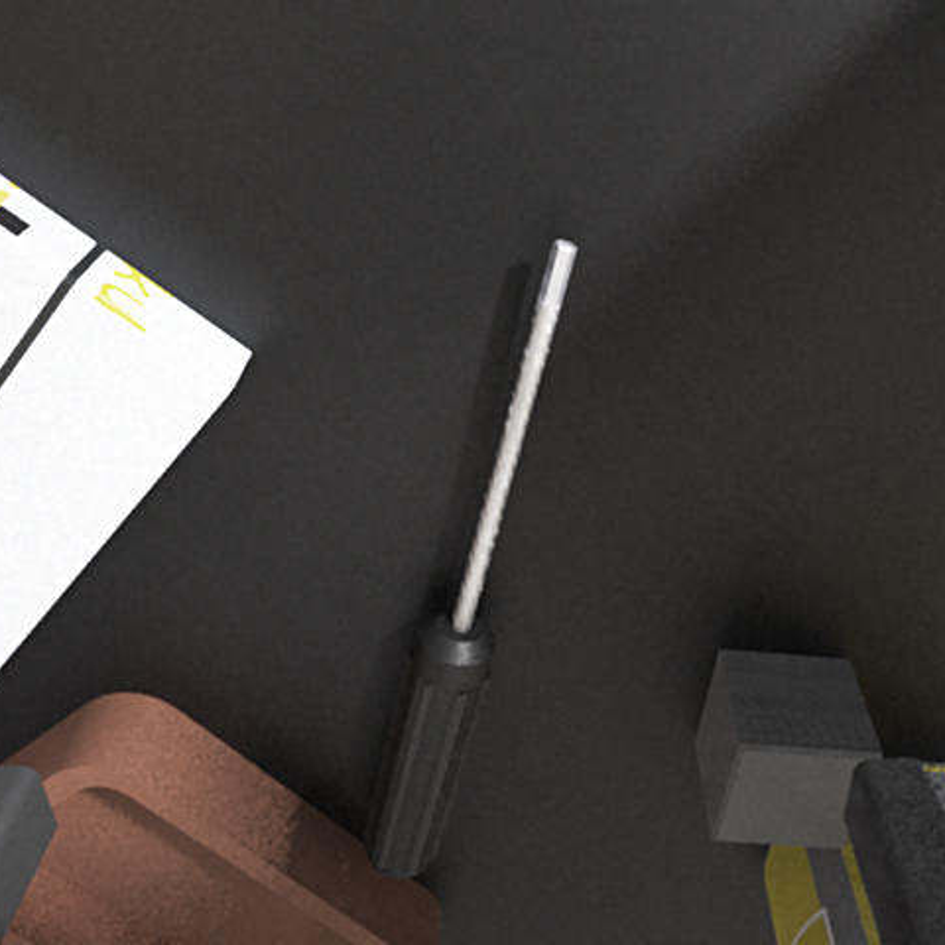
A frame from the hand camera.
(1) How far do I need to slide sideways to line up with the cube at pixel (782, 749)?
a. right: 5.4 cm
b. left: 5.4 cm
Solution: a
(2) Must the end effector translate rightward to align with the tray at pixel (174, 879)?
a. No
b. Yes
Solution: a
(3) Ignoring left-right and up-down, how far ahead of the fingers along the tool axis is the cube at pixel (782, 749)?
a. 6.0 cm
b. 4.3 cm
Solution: a
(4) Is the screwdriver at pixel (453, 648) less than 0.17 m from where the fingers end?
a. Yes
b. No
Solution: a
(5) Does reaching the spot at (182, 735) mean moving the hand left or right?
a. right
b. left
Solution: b
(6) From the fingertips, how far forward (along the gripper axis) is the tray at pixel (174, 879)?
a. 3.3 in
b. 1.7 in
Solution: a
